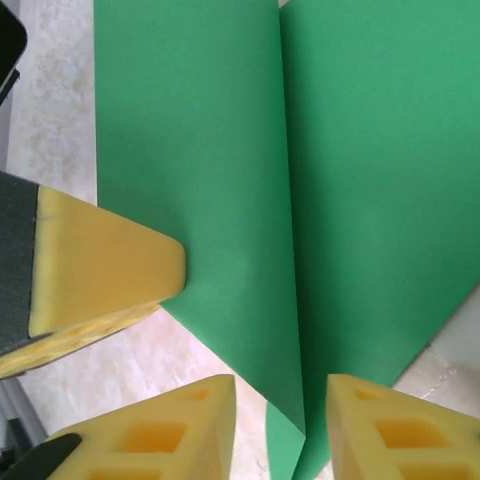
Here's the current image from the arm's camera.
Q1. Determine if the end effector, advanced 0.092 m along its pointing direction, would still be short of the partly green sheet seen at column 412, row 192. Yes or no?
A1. No

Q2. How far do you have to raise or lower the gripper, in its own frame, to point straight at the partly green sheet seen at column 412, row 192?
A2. It's 1.5 in up.

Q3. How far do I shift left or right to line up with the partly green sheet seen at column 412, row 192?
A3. Best guess: 1.5 in to the right.

